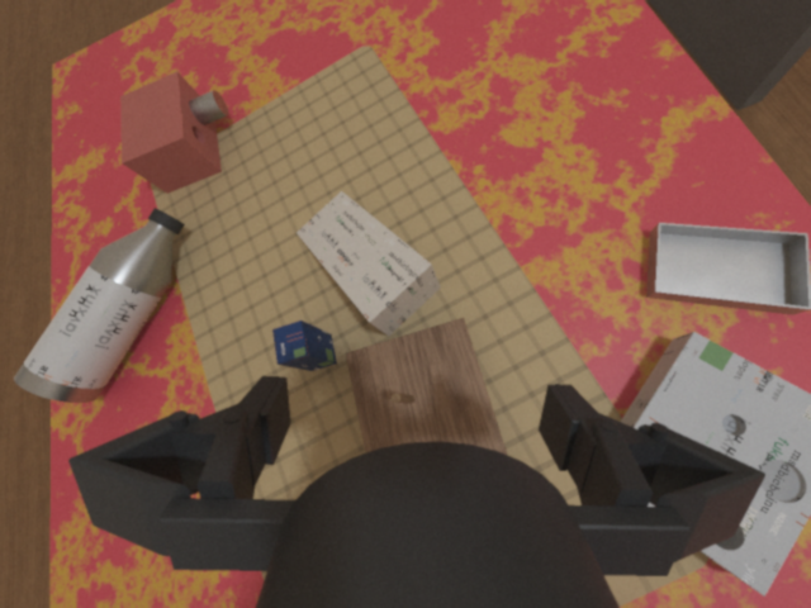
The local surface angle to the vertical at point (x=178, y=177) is 0°.
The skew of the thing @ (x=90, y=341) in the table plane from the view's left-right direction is 62°.
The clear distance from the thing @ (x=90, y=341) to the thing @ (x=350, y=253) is 11.8 cm.
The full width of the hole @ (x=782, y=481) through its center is 2.4 cm.
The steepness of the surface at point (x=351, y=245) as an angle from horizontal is 21°.
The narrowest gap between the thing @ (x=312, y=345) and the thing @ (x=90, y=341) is 16.0 cm.
